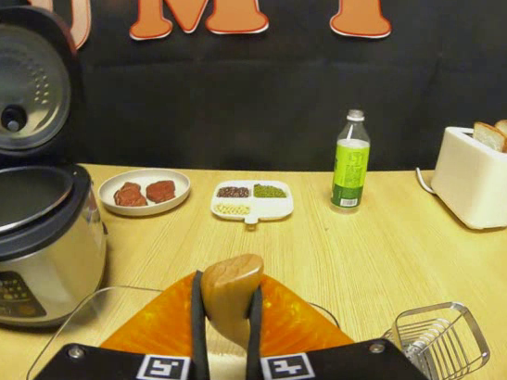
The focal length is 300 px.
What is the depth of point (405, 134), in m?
0.682
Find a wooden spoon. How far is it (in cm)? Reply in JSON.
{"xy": [229, 302], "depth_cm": 10.7}
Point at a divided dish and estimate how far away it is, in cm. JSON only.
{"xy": [253, 199], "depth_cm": 57.5}
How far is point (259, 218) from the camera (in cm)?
50.9
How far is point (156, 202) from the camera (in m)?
0.586
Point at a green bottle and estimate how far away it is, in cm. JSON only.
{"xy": [350, 161], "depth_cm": 49.0}
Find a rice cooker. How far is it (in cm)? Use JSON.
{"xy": [11, 242], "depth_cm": 20.4}
